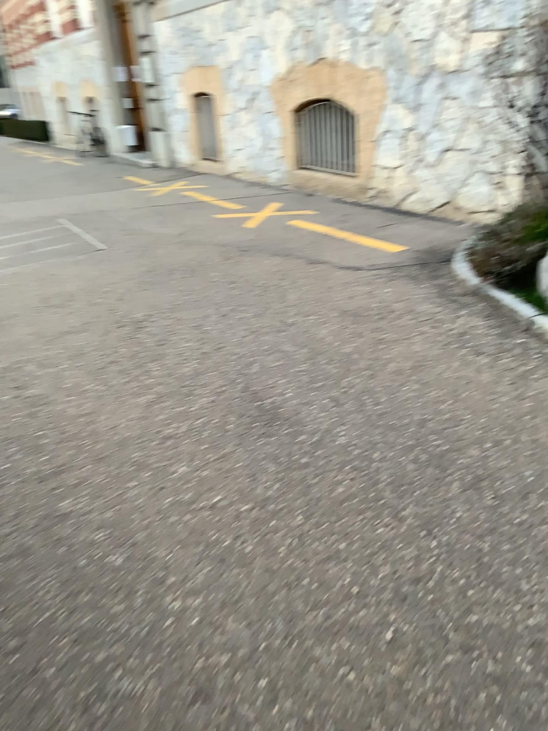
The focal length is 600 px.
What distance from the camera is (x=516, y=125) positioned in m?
3.65

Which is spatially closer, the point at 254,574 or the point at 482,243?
the point at 254,574

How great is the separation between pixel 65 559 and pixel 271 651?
785 mm

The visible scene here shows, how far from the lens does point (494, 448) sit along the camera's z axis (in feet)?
7.31

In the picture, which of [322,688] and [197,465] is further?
[197,465]

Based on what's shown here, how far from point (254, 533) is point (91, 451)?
931 millimetres

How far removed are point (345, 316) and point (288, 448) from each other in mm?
1381

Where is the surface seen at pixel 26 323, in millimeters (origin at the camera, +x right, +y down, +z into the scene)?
(-1726, -243, 4211)

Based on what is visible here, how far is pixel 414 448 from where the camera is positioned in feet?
7.51

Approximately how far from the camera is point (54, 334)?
3.92 meters

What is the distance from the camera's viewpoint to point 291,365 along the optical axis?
307 centimetres

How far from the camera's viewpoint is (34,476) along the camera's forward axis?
243 centimetres

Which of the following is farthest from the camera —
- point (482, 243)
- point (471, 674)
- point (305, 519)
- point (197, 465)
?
point (482, 243)

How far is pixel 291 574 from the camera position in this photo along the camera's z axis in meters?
1.78

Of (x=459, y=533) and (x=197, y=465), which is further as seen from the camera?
(x=197, y=465)

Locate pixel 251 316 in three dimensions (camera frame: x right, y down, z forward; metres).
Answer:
(-0.13, -0.25, 3.77)

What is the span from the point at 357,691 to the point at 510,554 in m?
0.63

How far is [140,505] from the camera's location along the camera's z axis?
2.16 metres

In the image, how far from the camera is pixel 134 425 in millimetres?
2701

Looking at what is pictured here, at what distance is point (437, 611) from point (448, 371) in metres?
1.40

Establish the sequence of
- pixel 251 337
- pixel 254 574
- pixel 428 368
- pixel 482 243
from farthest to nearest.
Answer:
1. pixel 482 243
2. pixel 251 337
3. pixel 428 368
4. pixel 254 574

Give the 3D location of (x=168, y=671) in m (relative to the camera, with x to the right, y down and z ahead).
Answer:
(-0.26, 0.79, 1.53)

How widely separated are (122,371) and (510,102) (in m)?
2.84
